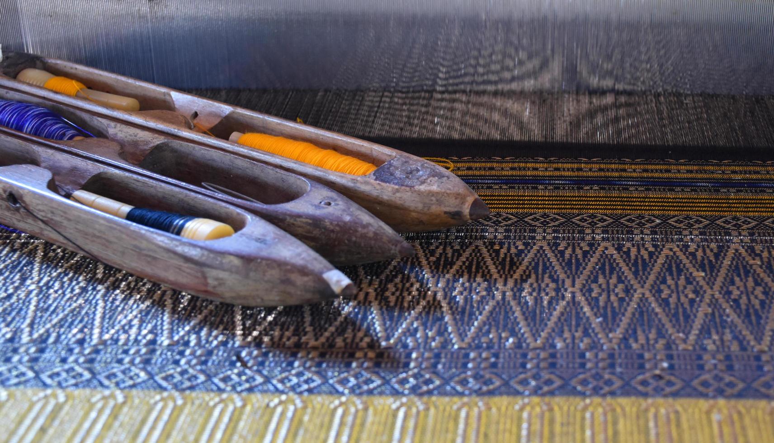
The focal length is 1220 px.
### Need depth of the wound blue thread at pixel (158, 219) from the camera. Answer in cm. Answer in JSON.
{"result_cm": 54.5}

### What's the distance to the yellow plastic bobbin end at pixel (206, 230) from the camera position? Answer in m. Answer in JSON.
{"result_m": 0.531}

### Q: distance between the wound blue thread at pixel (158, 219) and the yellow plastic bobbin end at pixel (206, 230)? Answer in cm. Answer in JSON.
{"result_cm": 2.7}

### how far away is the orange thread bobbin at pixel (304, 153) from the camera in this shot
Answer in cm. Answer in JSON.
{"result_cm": 62.0}

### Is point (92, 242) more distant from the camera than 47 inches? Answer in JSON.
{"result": false}

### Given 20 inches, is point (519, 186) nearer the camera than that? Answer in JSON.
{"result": false}

